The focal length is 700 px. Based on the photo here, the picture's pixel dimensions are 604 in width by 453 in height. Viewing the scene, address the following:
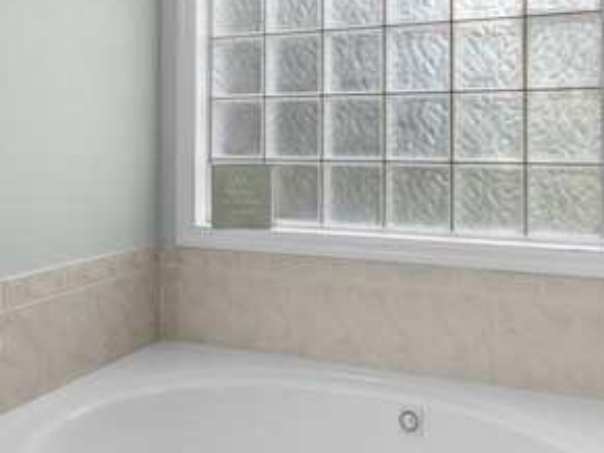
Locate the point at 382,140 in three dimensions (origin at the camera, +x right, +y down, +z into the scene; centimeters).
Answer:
(23, -25, 197)

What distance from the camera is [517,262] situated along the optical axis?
1.77 metres

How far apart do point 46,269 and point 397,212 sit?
944 millimetres

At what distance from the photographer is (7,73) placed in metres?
1.65

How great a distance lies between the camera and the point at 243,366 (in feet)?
6.67

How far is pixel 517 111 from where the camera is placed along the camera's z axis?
1800mm

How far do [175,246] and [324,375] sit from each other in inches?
24.6

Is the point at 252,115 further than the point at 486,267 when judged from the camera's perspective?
Yes

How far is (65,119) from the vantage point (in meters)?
1.82

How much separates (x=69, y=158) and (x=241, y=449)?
0.91 m

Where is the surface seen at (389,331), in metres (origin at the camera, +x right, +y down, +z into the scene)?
(0.24, 0.29, 1.95)

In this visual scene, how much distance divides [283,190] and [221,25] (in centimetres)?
56

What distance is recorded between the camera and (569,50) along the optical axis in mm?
1730

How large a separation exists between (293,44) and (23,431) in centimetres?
124

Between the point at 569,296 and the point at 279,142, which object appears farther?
the point at 279,142

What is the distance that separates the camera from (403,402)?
5.96 feet

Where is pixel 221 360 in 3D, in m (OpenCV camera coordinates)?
(-0.23, 0.39, 2.10)

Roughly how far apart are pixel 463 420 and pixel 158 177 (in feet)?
3.77

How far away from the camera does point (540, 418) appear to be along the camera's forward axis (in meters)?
1.66

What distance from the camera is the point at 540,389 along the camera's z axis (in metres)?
1.80
